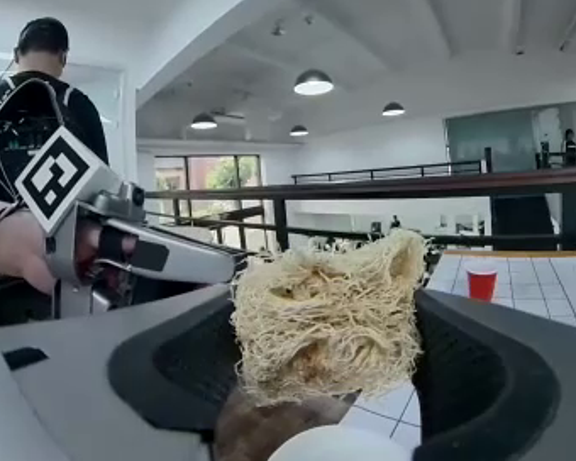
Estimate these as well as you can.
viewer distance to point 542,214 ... 137.3in
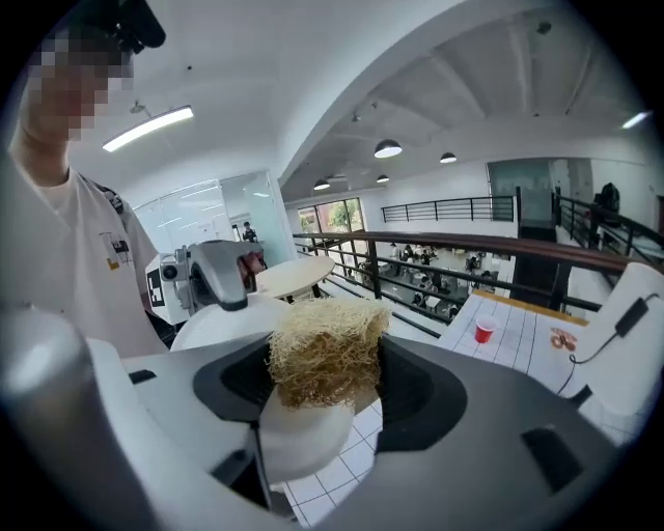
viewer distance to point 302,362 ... 2.8in
